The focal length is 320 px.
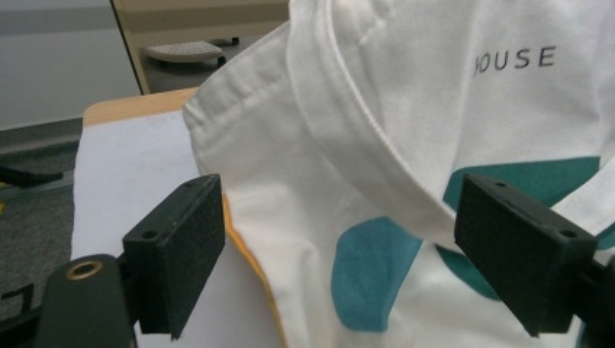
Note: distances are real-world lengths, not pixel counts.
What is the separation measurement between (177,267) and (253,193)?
151 millimetres

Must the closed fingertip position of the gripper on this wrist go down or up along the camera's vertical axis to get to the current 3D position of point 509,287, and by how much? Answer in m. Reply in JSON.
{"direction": "down", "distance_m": 0.022}

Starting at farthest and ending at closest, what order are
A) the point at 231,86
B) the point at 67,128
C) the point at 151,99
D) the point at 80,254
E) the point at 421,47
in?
the point at 67,128 > the point at 151,99 > the point at 80,254 > the point at 231,86 > the point at 421,47

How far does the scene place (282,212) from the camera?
21.6 cm

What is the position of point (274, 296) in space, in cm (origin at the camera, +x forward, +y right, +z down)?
(17.8, -1.9, 6.9)

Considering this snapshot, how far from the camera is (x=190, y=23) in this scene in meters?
1.30

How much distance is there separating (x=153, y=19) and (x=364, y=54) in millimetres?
1350

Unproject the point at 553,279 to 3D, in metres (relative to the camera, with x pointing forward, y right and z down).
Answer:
(0.067, 0.053, 0.023)

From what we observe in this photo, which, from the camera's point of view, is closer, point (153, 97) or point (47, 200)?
point (153, 97)

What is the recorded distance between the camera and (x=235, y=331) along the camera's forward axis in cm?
21.5

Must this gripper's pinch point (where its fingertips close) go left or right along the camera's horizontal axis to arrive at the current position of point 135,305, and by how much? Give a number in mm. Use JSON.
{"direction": "left", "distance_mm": 46}

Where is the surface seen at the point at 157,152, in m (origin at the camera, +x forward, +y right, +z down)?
(0.351, -0.169, -0.024)

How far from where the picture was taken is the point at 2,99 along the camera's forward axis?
1141mm

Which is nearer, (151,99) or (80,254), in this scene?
(80,254)

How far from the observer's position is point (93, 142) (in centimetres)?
35.8

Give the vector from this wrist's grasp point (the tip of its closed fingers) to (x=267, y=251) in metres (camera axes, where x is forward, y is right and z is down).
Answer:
(0.086, -0.035, 0.042)

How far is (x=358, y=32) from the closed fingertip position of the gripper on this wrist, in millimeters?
104

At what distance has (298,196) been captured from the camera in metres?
0.21

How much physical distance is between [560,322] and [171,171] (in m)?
0.33

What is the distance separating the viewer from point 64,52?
1.14 metres

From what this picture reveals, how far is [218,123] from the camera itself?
20.9 centimetres

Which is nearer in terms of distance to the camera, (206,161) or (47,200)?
(206,161)

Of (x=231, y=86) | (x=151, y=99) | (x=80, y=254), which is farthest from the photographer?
(x=151, y=99)

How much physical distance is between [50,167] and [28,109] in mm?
234

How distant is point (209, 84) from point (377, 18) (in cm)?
10.9

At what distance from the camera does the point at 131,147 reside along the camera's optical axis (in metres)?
0.35

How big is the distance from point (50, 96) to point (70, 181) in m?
0.35
